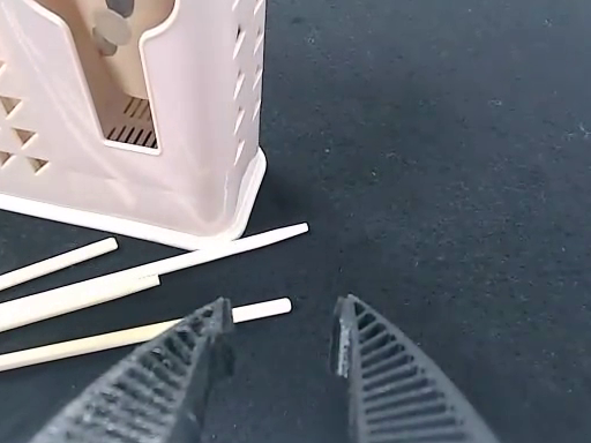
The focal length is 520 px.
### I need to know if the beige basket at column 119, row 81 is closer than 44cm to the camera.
Yes.

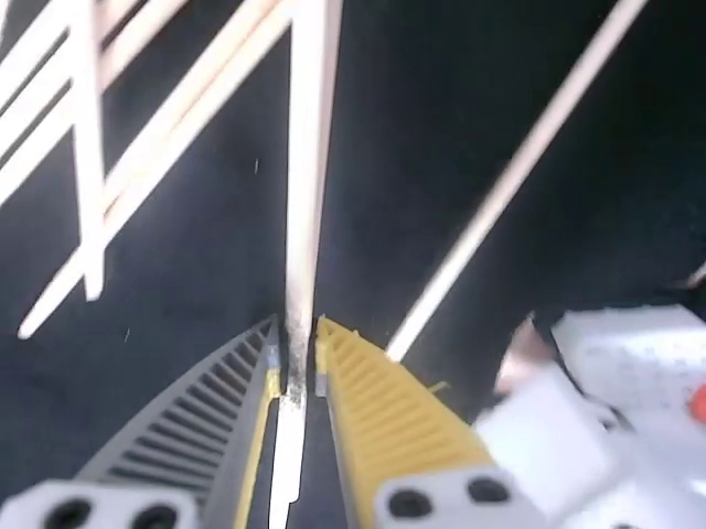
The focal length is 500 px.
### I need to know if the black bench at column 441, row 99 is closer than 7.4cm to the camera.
No.

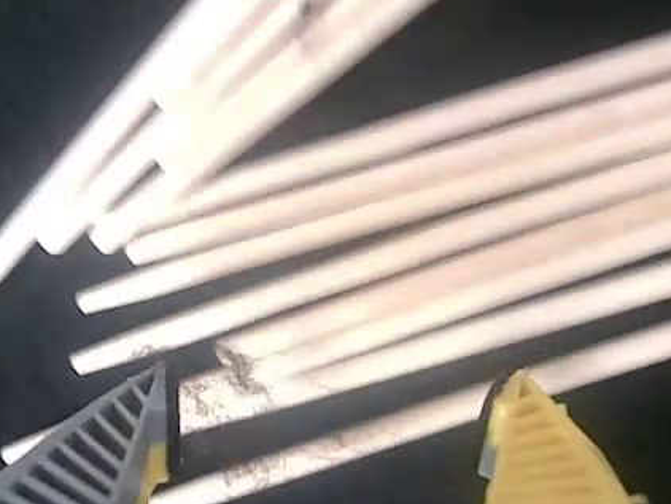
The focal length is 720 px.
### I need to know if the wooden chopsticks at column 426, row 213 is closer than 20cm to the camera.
Yes.

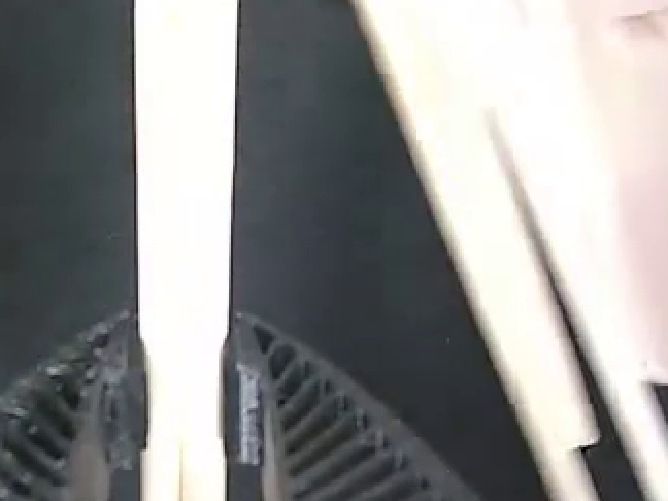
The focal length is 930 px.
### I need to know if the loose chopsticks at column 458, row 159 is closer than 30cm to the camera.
Yes.

